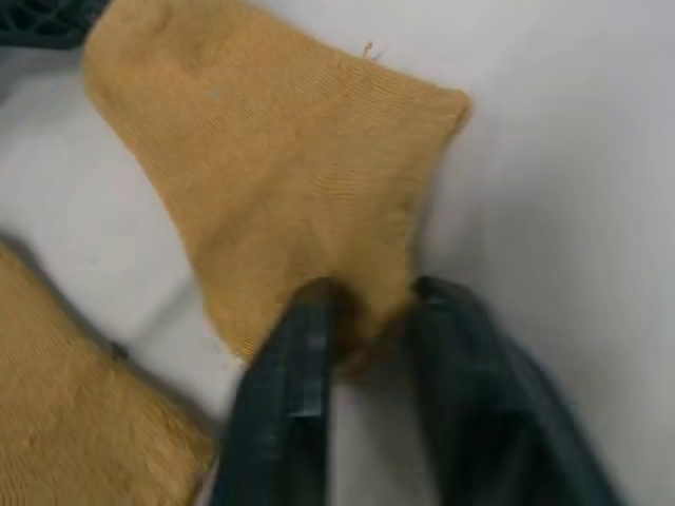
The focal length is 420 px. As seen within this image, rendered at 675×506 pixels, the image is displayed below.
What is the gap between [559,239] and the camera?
3.85 inches

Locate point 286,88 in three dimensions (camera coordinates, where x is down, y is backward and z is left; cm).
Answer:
(-5.2, -13.0, 1.4)

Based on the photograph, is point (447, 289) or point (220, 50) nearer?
point (447, 289)

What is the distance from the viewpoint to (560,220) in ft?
0.327

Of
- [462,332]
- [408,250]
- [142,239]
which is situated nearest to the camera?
[462,332]

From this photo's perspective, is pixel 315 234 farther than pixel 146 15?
No

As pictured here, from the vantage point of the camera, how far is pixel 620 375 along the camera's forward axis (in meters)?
0.083

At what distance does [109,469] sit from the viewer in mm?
92

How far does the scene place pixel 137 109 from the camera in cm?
13.8

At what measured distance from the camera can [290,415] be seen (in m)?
0.060

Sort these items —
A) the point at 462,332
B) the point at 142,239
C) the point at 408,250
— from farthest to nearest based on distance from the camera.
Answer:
the point at 142,239 > the point at 408,250 > the point at 462,332

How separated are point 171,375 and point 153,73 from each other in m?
0.101

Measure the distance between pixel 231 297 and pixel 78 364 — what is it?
0.043m

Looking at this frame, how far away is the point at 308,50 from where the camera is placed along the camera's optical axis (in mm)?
134

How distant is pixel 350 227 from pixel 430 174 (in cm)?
2.4

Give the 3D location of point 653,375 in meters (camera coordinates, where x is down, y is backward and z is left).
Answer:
(0.025, -0.082, -0.064)

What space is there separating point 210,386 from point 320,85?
0.298ft

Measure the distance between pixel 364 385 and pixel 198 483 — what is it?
4.0cm

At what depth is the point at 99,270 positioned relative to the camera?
0.434 feet

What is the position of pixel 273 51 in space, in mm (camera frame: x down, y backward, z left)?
(-67, -137, 19)

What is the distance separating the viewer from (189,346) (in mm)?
108

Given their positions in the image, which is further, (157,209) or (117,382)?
(157,209)

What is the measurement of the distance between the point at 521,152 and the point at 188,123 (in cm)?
9.9
